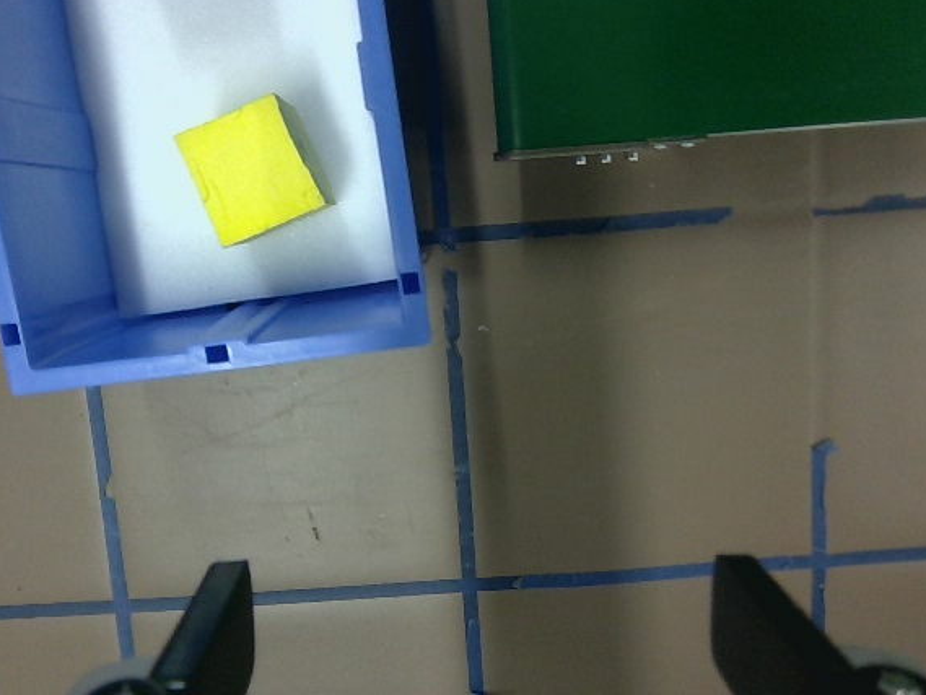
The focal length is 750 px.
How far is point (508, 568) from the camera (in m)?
0.529
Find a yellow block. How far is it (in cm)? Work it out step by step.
Position in the image: (253, 168)
Endpoints: (225, 114), (275, 227)
Size in the image = √((275 - 225)² + (227 - 114)²) = 124 px
True size ≈ 6.4 cm
Depth = focal length × true size / size in the image = 750 × 6.4 / 124 = 38.7 cm
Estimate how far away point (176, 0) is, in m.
0.437
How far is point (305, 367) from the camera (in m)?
0.509
